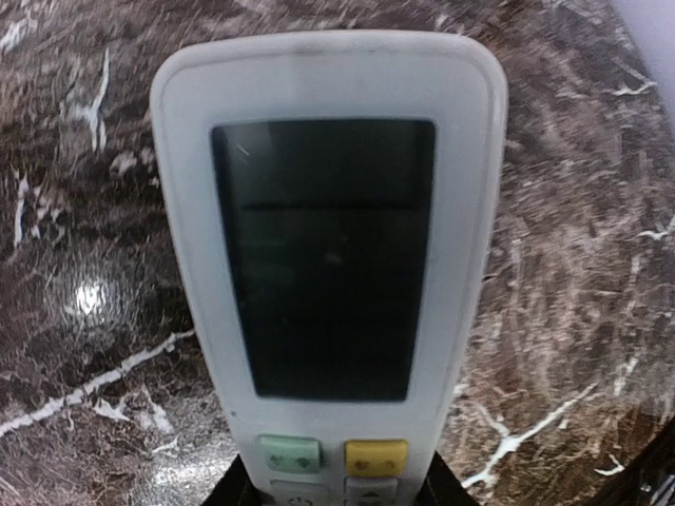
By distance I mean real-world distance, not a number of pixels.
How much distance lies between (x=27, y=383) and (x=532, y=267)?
0.32m

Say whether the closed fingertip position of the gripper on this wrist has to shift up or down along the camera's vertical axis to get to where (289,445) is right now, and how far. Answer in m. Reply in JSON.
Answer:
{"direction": "up", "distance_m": 0.022}

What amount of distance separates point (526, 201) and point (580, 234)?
0.06 meters

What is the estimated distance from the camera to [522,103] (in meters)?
0.24

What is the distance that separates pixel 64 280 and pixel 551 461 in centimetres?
34.0

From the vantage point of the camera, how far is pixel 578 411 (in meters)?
0.21

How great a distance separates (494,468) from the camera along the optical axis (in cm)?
7.9

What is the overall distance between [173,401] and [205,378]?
0.069 feet

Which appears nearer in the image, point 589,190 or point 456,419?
point 456,419

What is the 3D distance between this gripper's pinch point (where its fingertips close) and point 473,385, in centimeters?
13.7

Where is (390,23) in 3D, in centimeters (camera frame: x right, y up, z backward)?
(4.4, 16.3, -21.8)

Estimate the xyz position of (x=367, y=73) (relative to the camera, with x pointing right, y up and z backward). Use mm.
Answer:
(5, 21, -39)

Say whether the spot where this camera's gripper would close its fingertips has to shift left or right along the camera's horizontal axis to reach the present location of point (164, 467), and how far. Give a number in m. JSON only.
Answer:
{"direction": "left", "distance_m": 0.043}

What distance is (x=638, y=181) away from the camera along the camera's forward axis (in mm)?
267

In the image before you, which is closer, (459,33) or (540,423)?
(540,423)

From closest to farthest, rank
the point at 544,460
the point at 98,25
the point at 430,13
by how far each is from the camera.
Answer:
the point at 98,25, the point at 544,460, the point at 430,13

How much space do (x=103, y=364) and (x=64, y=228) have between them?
75 millimetres

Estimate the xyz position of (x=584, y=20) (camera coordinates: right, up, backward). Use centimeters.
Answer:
(30.5, 27.8, -29.1)

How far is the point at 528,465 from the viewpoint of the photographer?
0.06 m

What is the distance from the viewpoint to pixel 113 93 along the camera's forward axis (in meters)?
0.17

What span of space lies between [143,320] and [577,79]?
1.312 feet

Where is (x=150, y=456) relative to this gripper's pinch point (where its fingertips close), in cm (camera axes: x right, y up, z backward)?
(-9.6, -5.2, -6.1)

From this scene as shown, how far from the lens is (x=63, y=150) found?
161 millimetres

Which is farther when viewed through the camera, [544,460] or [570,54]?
[570,54]

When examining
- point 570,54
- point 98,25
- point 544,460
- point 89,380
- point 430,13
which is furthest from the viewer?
point 570,54

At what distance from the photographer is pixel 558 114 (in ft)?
0.81

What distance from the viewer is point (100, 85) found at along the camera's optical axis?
169mm
